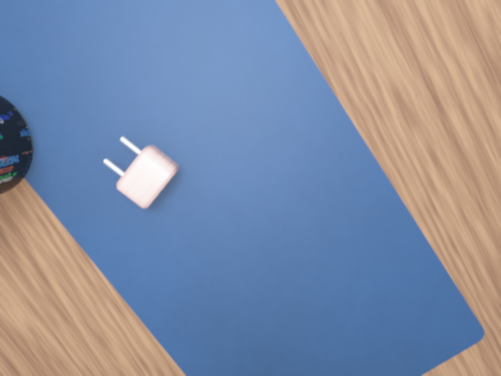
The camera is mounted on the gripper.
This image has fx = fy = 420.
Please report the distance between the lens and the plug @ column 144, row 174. 10.7 in
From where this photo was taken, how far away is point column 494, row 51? 11.0 in
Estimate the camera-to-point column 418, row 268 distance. 12.2 in
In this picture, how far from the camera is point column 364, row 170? 11.6 in
